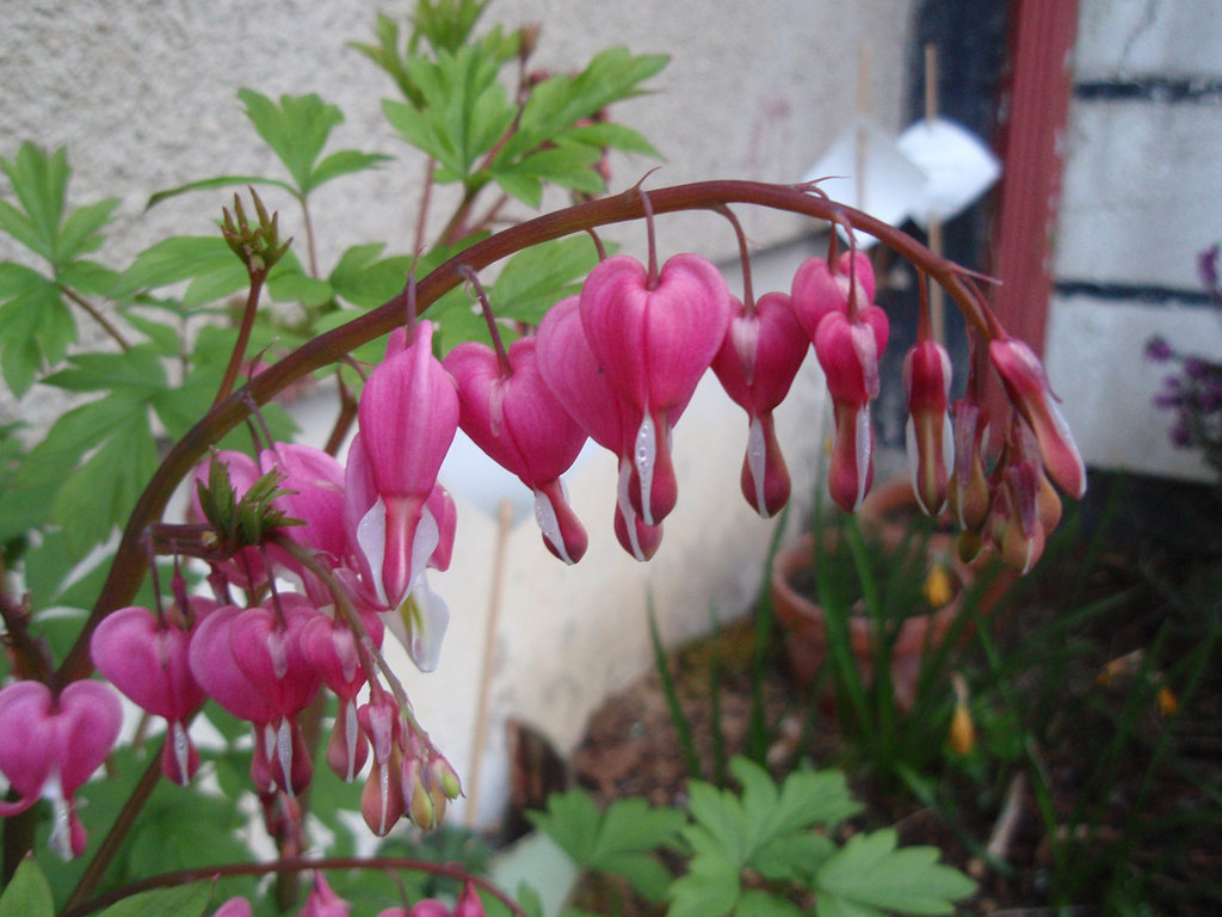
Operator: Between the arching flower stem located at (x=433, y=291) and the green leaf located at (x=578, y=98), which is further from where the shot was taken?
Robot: the green leaf
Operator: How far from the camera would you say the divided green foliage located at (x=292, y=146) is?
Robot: 316 mm
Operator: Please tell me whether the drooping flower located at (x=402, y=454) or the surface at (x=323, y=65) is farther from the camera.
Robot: the surface at (x=323, y=65)
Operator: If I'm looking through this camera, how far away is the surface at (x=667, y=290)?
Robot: 202 mm
